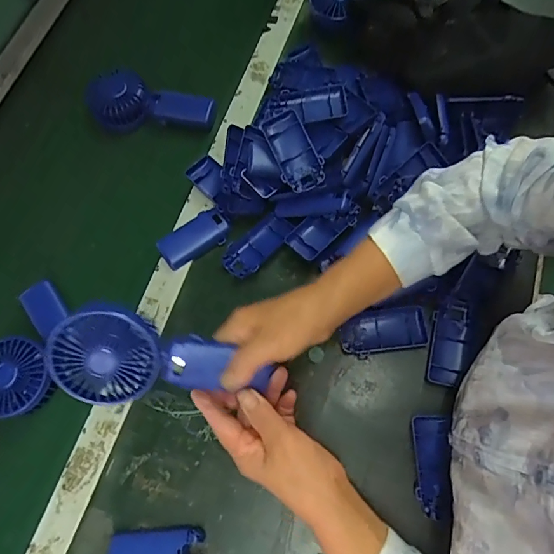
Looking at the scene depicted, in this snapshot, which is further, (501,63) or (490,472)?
(501,63)

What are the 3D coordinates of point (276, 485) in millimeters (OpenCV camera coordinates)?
(0, 167, 349)

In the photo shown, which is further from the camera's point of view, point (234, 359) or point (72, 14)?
point (72, 14)

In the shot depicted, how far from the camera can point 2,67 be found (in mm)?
630

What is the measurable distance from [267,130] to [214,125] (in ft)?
0.392

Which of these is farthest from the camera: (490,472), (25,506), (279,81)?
(279,81)

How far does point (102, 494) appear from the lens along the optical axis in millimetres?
454

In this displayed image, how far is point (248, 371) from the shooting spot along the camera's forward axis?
36.4cm

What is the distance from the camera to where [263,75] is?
1.952 feet

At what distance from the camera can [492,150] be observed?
1.240 ft

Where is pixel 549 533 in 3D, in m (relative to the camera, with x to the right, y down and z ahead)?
(0.162, 0.153, 0.258)

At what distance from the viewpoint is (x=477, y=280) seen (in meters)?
0.517

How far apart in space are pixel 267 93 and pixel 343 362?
37.2cm

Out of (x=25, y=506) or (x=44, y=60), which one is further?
(x=44, y=60)

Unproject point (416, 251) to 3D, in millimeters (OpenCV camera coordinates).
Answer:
(124, -22, 388)

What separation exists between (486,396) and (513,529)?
0.094 meters

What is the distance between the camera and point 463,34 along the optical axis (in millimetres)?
524

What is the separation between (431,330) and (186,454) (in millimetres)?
300

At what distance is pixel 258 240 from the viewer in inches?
21.07

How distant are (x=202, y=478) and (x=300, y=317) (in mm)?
219

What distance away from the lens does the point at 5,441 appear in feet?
1.621

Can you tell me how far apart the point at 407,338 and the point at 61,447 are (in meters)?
0.409

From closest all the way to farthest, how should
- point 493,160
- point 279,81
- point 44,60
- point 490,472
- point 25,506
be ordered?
point 490,472, point 493,160, point 25,506, point 279,81, point 44,60
